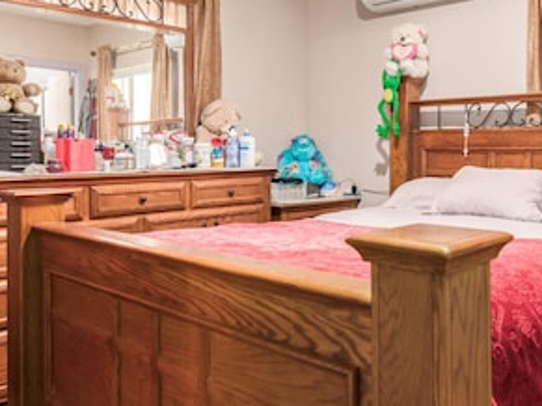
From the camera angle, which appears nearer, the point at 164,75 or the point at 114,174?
the point at 114,174

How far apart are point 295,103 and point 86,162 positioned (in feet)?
5.70

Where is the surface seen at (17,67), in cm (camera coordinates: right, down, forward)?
(-120, -67, 306)

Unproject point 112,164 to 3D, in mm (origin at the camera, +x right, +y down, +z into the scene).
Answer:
(-831, -220, 3367)

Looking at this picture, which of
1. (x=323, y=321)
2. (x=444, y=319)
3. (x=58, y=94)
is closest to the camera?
(x=444, y=319)

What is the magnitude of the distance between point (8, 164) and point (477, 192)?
220 cm

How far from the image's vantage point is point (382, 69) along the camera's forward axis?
12.8 ft

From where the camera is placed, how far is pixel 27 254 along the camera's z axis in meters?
2.08

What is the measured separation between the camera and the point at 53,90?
3.23 m

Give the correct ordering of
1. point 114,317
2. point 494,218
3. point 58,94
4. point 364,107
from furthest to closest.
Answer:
point 364,107 > point 58,94 > point 494,218 > point 114,317

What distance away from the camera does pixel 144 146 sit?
135 inches

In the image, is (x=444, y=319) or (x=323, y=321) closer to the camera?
(x=444, y=319)

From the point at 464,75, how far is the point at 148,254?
98.6 inches

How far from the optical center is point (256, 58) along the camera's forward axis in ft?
13.5

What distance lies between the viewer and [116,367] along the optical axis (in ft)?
5.71

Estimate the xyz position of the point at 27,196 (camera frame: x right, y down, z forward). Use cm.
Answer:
(-77, -3, 206)

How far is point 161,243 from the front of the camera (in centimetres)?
166

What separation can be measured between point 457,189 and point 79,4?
2253 mm

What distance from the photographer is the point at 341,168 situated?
423cm

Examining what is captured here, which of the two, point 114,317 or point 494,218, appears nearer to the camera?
point 114,317

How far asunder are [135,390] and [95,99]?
2.10 metres

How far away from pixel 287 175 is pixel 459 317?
327 cm

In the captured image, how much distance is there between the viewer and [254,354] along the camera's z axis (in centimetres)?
126
